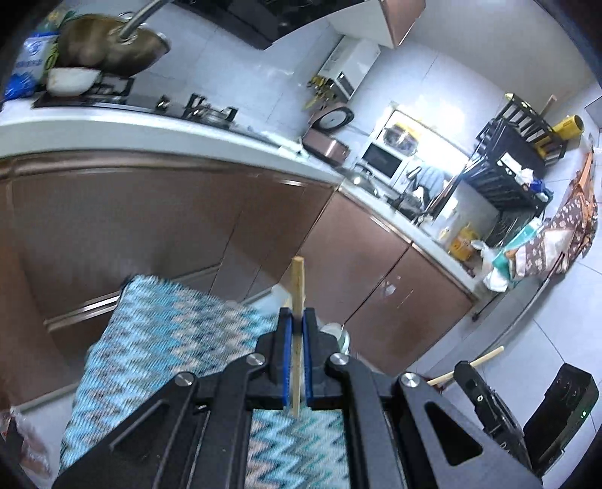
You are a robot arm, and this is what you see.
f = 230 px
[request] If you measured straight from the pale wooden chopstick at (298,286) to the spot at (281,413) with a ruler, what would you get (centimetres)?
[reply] About 37.9 centimetres.
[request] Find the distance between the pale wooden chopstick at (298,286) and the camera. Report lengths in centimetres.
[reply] It's roughly 12.3 centimetres from the lens.
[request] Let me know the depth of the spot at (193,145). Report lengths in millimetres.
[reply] Around 351 millimetres.
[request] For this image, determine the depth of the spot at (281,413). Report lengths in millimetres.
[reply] Its depth is about 366 millimetres.
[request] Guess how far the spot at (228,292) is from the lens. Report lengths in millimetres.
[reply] Somewhere near 911 millimetres.
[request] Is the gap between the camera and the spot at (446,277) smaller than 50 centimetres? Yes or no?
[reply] no
